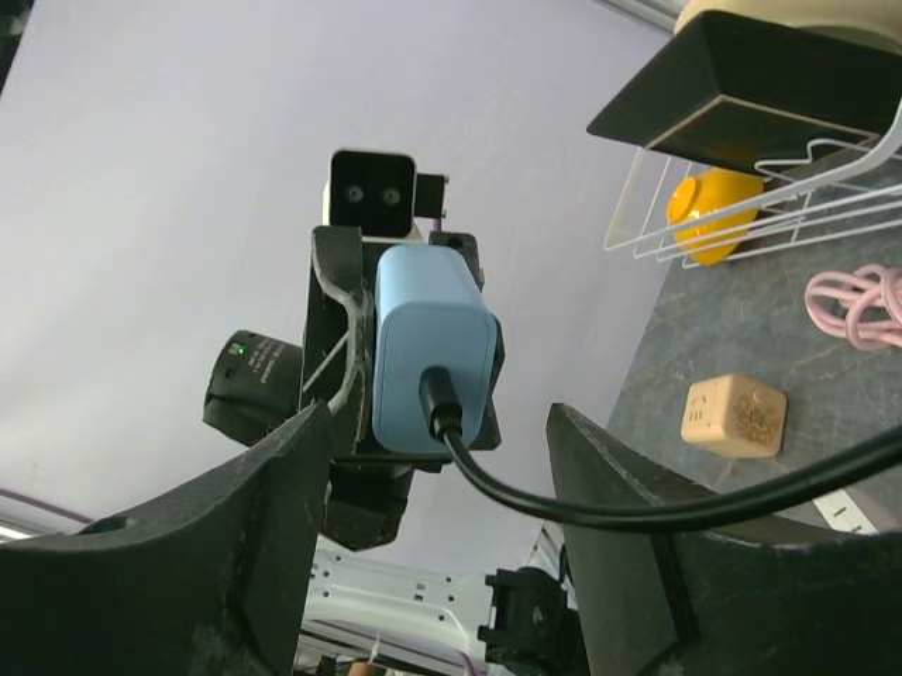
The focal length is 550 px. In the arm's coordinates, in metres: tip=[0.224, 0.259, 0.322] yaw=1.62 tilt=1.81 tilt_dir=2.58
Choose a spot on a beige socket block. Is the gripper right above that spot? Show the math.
Beige socket block: pixel (733, 416)
Where the gripper would land: right of the image
Error right in the image ≈ -0.003 m
Error up in the image ≈ 0.271 m
Image right, in the arm's axes = (cos(yaw), sin(yaw)) = (cos(1.62), sin(1.62)) = (-0.049, 0.999)
Image up, in the arm's axes = (-sin(yaw), cos(yaw)) = (-0.999, -0.049)
Move = error right × image right + error up × image up = -0.003 × (-0.049, 0.999) + 0.271 × (-0.999, -0.049) = (-0.271, -0.016) m
Target = tip + move = (0.224, 0.259) + (-0.271, -0.016) = (-0.047, 0.243) m
Distance to move = √((-0.271)² + (-0.016)²) = 0.271 m
Lined up (within 0.02 m)? 0.271 ≥ 0.02, so no
